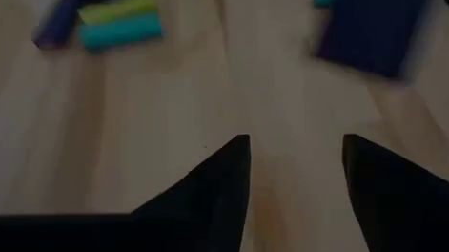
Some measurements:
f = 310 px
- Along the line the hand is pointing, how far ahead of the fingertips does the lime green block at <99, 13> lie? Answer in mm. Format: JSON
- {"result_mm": 230}
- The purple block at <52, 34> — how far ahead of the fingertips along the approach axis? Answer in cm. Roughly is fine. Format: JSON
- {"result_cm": 20}
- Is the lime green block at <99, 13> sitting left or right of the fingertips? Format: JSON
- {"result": "left"}
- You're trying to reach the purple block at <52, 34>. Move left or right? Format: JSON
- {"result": "left"}
